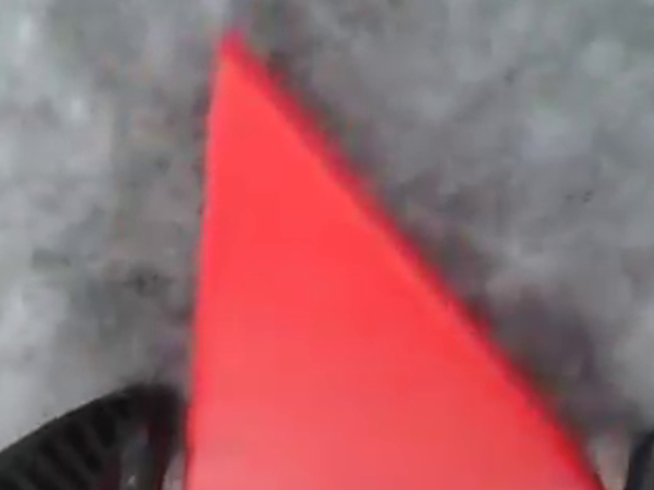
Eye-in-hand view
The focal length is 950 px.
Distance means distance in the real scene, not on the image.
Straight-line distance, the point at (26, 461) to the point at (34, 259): 2.3 cm.
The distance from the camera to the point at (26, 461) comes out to 10.0 cm.
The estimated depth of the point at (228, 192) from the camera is 10.2 cm.
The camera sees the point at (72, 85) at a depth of 9.7 cm.
